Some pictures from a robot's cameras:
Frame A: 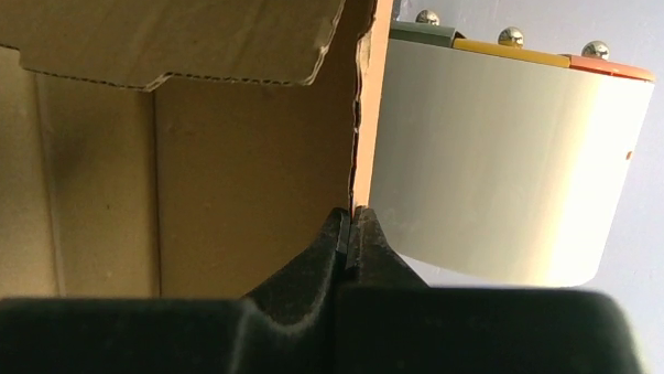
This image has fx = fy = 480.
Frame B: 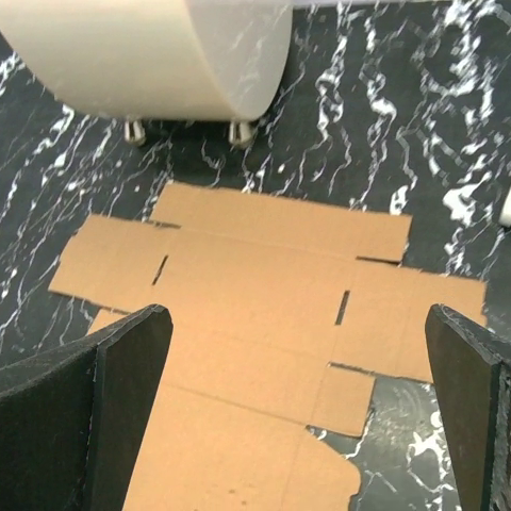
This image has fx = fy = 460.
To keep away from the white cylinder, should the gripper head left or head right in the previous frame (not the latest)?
left
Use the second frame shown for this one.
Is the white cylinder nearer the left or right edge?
left
